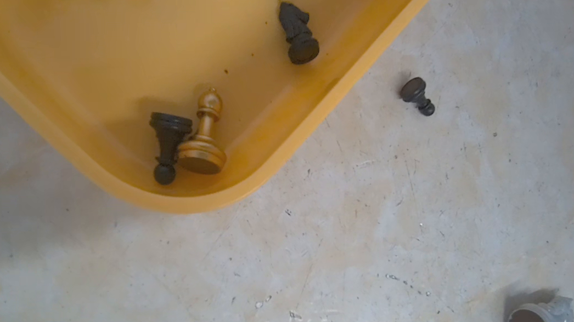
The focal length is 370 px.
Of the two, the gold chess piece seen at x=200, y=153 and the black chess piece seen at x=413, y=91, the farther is the black chess piece.
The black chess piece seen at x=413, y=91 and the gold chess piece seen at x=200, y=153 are 13.7 centimetres apart.
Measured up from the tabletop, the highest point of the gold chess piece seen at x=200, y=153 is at 2.4 centimetres.
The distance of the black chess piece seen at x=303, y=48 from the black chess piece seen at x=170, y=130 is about 8.4 centimetres.
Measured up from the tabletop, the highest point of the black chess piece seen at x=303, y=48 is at 1.7 centimetres.
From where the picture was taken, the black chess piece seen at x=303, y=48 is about 20.1 centimetres away.
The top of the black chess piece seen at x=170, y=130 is 2.1 centimetres above the tabletop.
